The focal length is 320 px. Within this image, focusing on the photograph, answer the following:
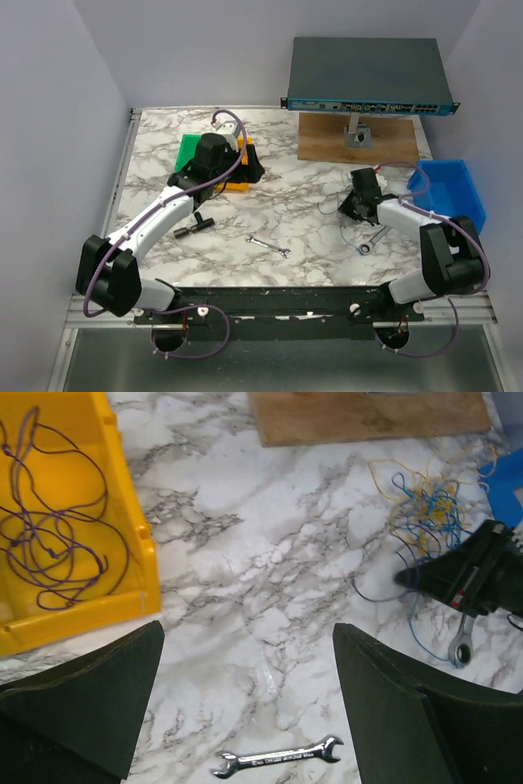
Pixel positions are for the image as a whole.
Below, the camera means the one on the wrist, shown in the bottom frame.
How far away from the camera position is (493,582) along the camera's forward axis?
1.068 ft

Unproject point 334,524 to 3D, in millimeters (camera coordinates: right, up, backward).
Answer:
(88, 85, -400)

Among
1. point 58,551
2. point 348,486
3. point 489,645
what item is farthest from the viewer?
point 489,645

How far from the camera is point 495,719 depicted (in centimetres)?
5.0

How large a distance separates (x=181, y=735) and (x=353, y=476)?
370 mm

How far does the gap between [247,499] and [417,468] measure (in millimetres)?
287

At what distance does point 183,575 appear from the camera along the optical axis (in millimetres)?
319

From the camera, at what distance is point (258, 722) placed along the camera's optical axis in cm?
33.1

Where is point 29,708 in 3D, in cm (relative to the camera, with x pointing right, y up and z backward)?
(-4.6, -2.3, -6.3)

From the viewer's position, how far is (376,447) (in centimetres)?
44.6

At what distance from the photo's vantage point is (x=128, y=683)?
0.361ft

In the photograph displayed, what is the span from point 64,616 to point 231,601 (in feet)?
0.50

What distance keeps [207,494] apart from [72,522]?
0.430 feet

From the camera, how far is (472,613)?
355 millimetres

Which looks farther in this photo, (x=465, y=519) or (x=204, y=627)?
(x=465, y=519)

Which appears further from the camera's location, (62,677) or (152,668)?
(152,668)

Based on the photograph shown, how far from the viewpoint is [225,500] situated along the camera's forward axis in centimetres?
34.7

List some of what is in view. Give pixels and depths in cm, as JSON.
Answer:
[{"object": "yellow bin", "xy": [143, 555], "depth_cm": 23.6}, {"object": "wooden board", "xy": [367, 416], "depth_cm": 42.9}, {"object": "marbled tabletop", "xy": [269, 555], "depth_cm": 36.0}, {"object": "wrench", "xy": [461, 641], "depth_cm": 45.0}]
